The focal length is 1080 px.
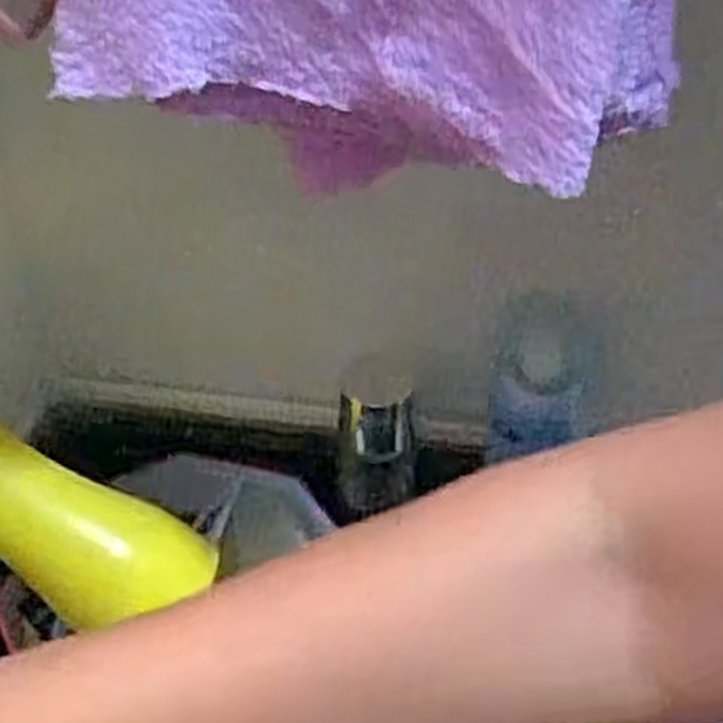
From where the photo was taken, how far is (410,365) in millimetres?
676

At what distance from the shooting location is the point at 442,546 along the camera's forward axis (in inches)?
12.44

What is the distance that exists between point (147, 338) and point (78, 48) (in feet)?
1.118

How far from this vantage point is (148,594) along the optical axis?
57.8 centimetres

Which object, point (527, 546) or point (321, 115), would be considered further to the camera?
point (321, 115)

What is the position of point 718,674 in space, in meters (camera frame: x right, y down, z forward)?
(0.100, 0.087, 0.312)

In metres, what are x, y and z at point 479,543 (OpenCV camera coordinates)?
(0.034, 0.052, 0.316)

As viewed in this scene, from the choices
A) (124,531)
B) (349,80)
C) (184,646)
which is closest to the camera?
(184,646)

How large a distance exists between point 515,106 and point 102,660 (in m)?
0.203

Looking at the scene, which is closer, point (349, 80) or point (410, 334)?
point (349, 80)

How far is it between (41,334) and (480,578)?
42.3 cm

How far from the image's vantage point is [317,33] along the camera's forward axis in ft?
1.129

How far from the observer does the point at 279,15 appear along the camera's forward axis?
34.3 cm

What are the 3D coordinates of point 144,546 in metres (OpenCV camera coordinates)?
(-0.114, 0.097, 0.577)

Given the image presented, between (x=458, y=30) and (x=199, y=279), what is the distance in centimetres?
33.6

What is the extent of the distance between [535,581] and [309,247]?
0.340 m

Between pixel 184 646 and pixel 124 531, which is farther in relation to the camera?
pixel 124 531

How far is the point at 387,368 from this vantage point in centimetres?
67.8

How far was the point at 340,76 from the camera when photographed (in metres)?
0.353

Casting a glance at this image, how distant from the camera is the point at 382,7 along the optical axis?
335mm

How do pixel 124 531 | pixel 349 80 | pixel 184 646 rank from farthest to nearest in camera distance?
pixel 124 531 > pixel 349 80 > pixel 184 646

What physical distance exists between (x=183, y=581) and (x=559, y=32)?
14.83 inches

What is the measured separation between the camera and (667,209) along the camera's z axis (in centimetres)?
60.1
